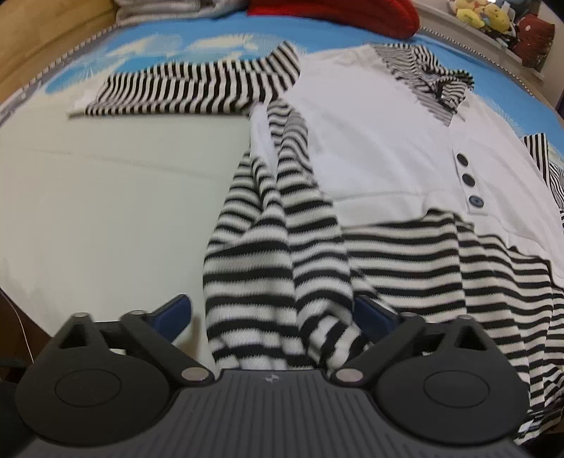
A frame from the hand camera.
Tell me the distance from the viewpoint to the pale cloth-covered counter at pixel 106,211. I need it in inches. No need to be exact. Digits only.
9

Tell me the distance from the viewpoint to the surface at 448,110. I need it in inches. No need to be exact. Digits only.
15

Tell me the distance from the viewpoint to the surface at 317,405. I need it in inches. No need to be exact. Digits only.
2

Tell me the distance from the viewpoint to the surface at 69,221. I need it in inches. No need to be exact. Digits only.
9

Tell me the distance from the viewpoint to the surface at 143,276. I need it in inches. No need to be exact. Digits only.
8

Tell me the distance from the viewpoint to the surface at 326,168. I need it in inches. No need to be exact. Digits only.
10

